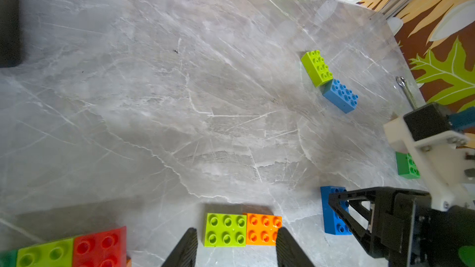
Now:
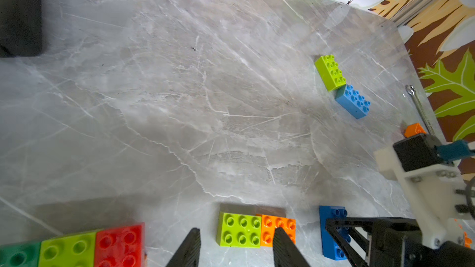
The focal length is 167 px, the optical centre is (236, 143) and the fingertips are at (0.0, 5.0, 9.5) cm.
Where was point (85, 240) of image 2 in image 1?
[62, 246]
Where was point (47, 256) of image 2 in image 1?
[24, 264]
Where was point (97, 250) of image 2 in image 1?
[75, 256]
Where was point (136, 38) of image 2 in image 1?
[117, 44]
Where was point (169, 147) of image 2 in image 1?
[152, 150]
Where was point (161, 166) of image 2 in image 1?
[144, 170]
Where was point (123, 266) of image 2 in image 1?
out of view
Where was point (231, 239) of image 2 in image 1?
[215, 239]
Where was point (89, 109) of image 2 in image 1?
[70, 116]
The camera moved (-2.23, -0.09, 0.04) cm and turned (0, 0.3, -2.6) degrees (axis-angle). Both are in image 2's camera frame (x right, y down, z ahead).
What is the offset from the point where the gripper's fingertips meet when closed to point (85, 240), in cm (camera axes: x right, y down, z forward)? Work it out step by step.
Same point in image 1: (62, 246)
Lens distortion: small
Without the rotation = (62, 246) rotated by (0, -0.3, 2.6) degrees = (56, 239)
Parallax in x = 56 - 85 = -29 px
Pixels from centre = 56 - 236 = -180 px
Depth = (focal length * move right - pixels from centre * move ahead) / parallax = (167 * (-2.23) - (-180) * 0.04) / (-29) = (-372.41 - (-7.2)) / (-29) = -365.21 / (-29) = 12.6 cm
Right of the camera: about -11.4 cm
Down from the camera: about 6.9 cm
Offset = (right, down, depth) - fingertips = (-11.4, 6.9, 12.6) - (0.0, 5.0, 9.5) = (-11.4, 1.9, 3.1) cm
Would the fingertips close on that exact spot? no
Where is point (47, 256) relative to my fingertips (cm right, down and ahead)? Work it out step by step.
Same point in image 1: (24, 264)
Lens distortion: small
Without the rotation = (24, 264) rotated by (0, -0.3, 2.6) degrees = (16, 255)
Parallax in x = 16 - 47 = -31 px
Pixels from centre = 16 - 236 = -220 px
Depth = (focal length * move right - pixels from centre * move ahead) / parallax = (167 * (-2.23) - (-220) * 0.04) / (-31) = (-372.41 - (-8.8)) / (-31) = -363.61 / (-31) = 11.7 cm
Right of the camera: about -13.3 cm
Down from the camera: about 7.4 cm
Offset = (right, down, depth) - fingertips = (-13.3, 7.4, 11.7) - (0.0, 5.0, 9.5) = (-13.3, 2.4, 2.2) cm
Would the fingertips close on that exact spot? no
